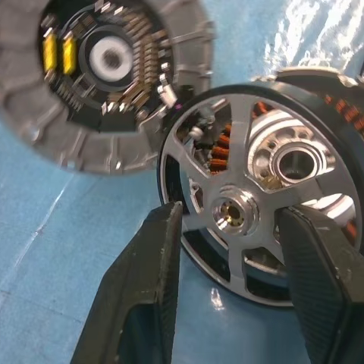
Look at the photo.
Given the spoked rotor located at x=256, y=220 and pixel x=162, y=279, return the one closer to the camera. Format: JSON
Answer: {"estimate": "pixel x=162, y=279"}
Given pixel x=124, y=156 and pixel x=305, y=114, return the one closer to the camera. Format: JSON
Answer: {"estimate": "pixel x=305, y=114"}
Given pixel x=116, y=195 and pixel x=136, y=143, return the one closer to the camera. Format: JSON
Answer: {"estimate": "pixel x=136, y=143"}
